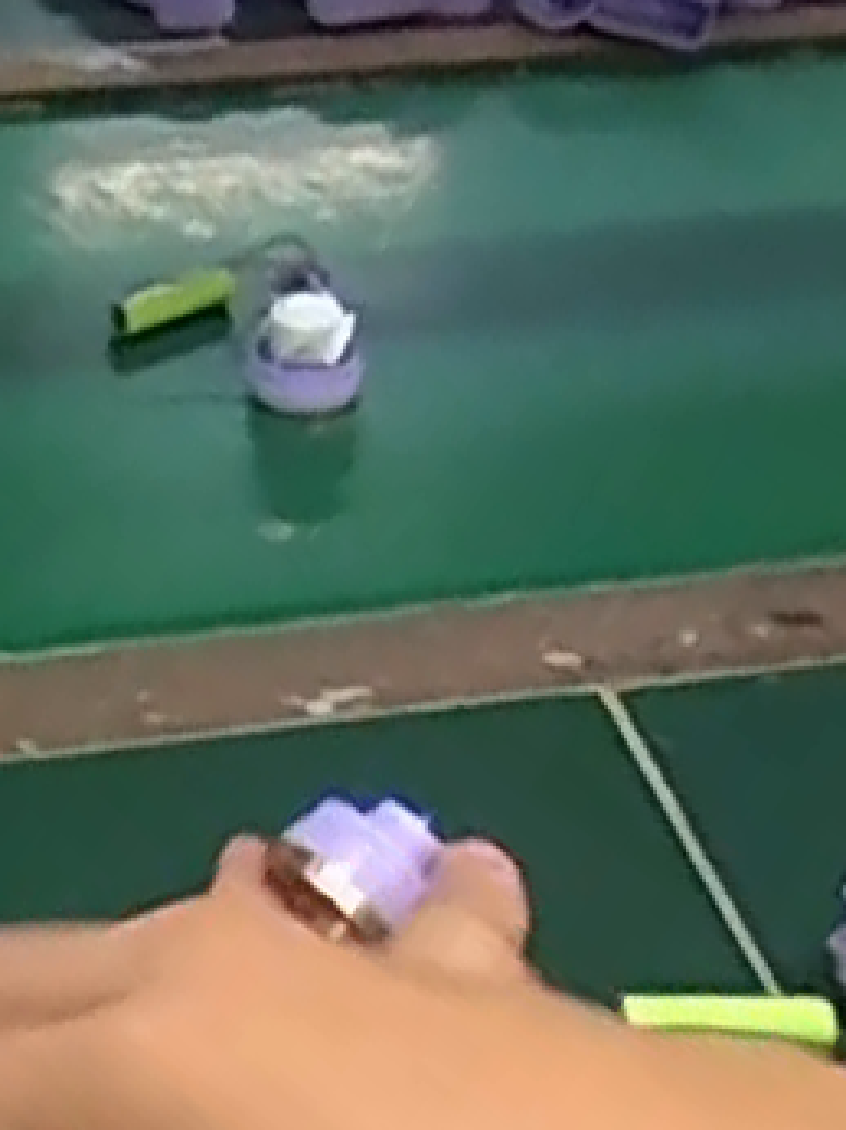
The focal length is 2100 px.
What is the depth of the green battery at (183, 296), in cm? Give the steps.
Edge pixels: (113, 321), (236, 278)
True size ≈ 4.8 cm
Size in the image = √((236 - 113)² + (321 - 278)²) = 130 px
Depth = focal length × true size / size in the image = 2100 × 4.8 / 130 = 77.5 cm
